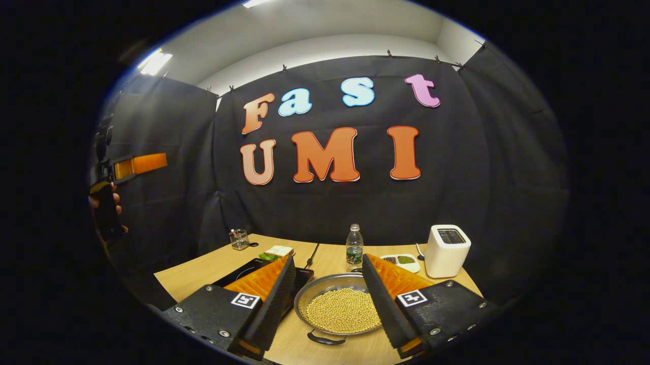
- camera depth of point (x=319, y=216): 31.1 inches
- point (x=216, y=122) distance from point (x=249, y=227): 36.9 inches
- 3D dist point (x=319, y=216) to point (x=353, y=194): 8.4 inches
